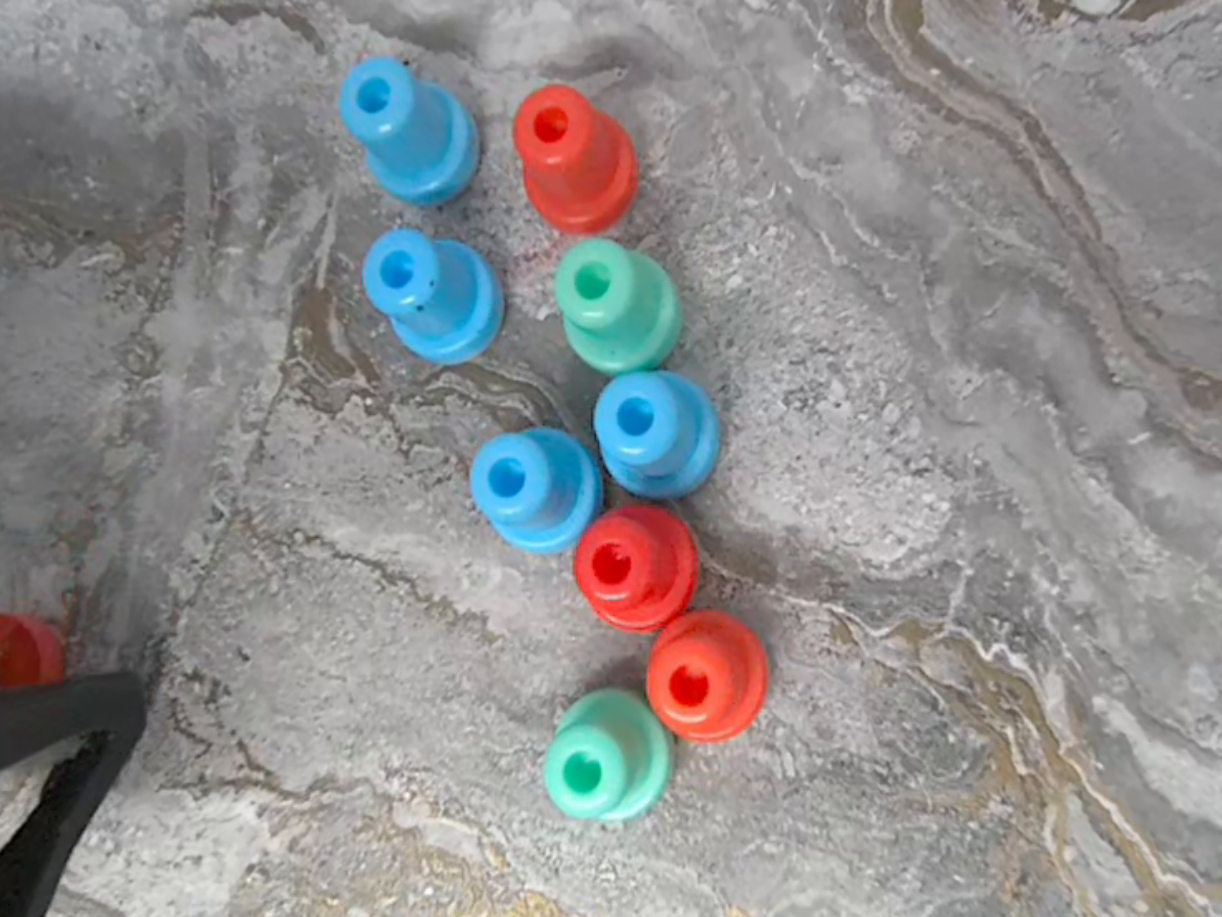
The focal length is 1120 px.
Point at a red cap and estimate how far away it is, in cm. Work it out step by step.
Position in the image: (573, 148)
Opposite edges: (514, 119), (628, 206)
Size in pixels = √((628 - 514)² + (206 - 119)²) = 143 px
True size ≈ 3.2 cm
Depth = focal length × true size / size in pixels = 1120 × 3.2 / 143 = 25.1 cm
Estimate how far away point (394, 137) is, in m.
0.24
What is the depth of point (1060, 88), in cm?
24.9
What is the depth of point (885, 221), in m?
0.25
